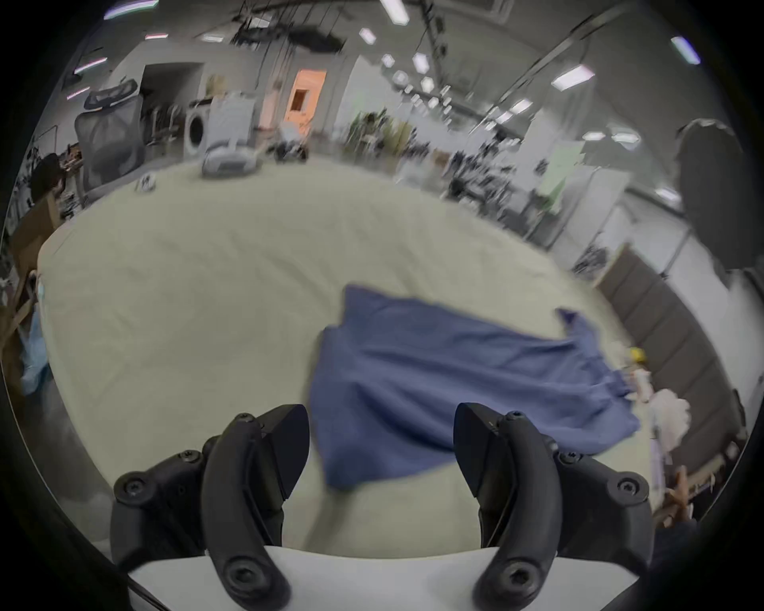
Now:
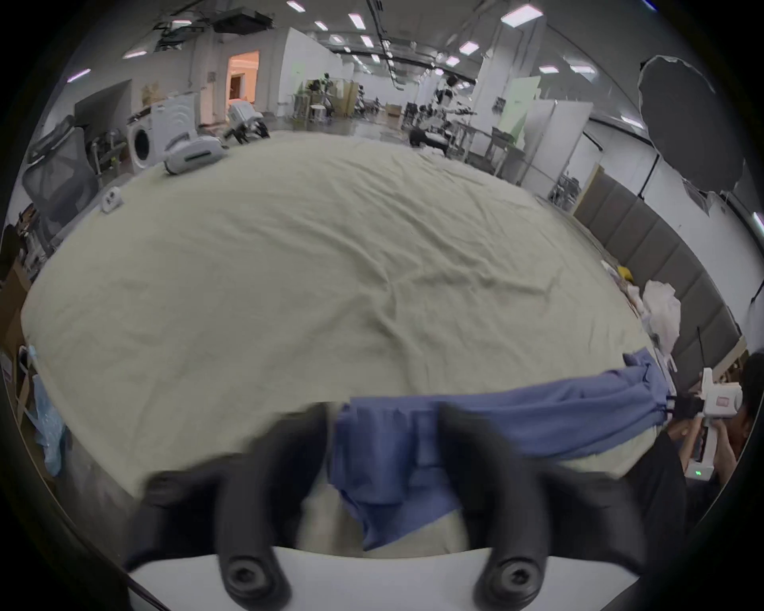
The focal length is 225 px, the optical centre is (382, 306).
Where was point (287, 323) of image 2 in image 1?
[239, 352]
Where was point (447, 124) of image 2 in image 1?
[489, 178]
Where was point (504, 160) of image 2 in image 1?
[538, 222]
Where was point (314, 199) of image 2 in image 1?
[314, 236]
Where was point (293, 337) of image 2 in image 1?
[239, 366]
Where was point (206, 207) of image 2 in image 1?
[219, 220]
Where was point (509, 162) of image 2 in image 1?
[543, 225]
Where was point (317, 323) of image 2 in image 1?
[264, 359]
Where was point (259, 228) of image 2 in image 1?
[253, 254]
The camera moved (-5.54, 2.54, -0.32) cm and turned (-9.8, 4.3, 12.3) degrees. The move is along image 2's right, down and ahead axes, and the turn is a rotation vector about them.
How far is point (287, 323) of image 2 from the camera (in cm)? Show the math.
In image 1: (239, 352)
Lens distortion: too large to triangulate
Estimated depth ≈ 17.6 cm
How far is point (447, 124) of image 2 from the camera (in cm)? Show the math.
In image 1: (489, 178)
Lens distortion: too large to triangulate
Estimated depth ≈ 299.0 cm
